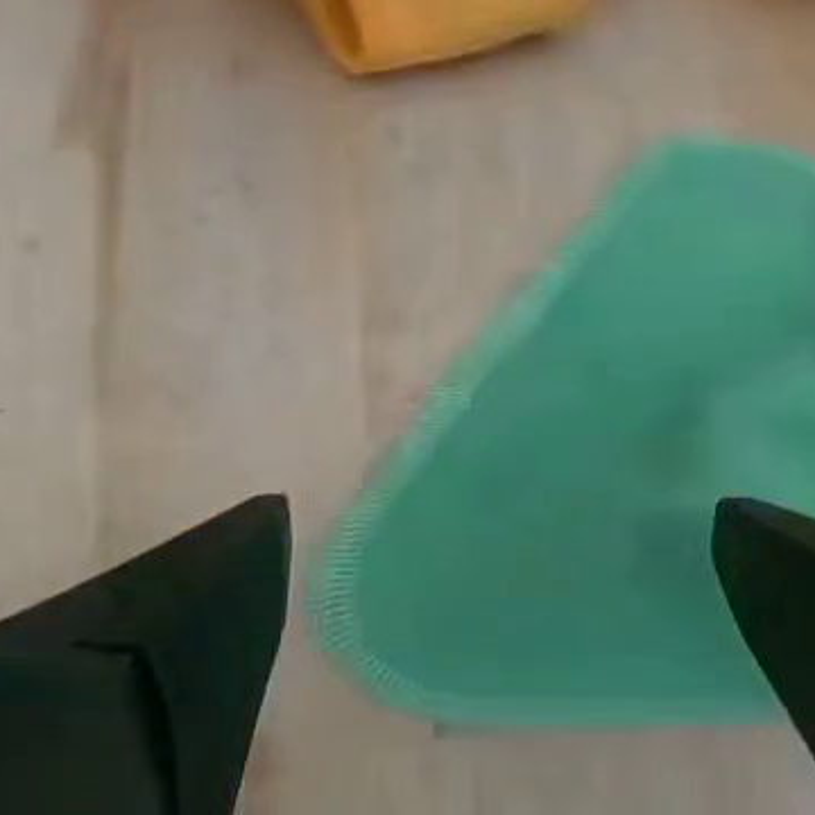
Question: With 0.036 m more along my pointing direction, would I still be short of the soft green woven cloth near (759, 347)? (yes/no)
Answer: Yes.

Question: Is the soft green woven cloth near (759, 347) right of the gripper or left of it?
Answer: right

